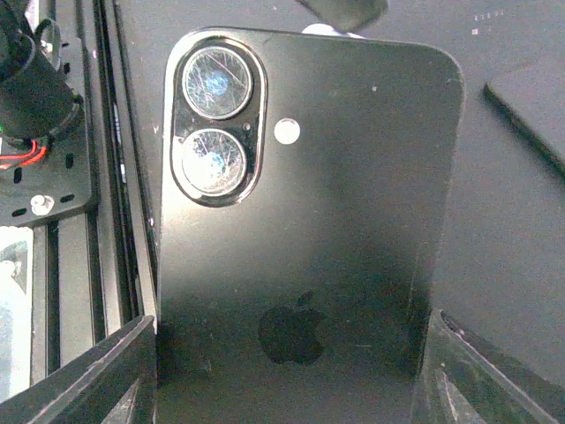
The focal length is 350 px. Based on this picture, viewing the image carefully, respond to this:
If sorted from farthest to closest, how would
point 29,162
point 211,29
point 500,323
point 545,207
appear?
point 29,162 → point 545,207 → point 500,323 → point 211,29

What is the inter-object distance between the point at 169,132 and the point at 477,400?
0.087m

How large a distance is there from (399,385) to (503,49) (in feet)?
1.121

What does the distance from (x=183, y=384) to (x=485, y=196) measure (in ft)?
0.782

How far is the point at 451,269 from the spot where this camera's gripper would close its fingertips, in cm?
16.7

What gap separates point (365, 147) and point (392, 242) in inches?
0.95

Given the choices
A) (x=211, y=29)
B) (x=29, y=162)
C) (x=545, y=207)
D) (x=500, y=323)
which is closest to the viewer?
(x=211, y=29)

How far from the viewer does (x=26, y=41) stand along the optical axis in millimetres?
235

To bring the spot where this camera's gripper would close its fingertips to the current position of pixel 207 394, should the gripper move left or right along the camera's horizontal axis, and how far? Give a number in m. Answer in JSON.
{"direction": "left", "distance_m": 0.022}

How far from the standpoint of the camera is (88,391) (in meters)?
0.062

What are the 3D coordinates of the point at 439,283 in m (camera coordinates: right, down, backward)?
(0.102, 0.045, -0.218)

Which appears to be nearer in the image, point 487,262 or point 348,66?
point 348,66

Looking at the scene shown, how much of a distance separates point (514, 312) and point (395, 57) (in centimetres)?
19.8

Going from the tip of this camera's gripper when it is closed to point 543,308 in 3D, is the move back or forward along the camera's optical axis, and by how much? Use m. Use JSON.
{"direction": "forward", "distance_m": 0.112}

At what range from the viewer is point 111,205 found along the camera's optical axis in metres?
0.260

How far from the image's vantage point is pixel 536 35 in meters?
0.317

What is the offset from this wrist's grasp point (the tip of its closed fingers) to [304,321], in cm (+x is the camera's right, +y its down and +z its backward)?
(0.4, -0.6, 0.8)

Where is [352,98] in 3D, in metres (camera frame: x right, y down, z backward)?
(0.017, -0.027, -0.080)

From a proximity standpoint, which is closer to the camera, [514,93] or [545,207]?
[545,207]

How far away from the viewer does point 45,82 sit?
9.93 inches

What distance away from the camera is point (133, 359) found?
0.079 m

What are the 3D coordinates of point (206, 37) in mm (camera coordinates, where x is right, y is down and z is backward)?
(-16, -40, -78)

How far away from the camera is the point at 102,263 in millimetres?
241

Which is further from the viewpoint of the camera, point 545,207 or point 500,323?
point 545,207

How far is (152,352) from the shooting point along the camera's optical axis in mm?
90

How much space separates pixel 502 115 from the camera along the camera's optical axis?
10.88 inches

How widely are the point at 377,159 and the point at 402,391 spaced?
0.200ft
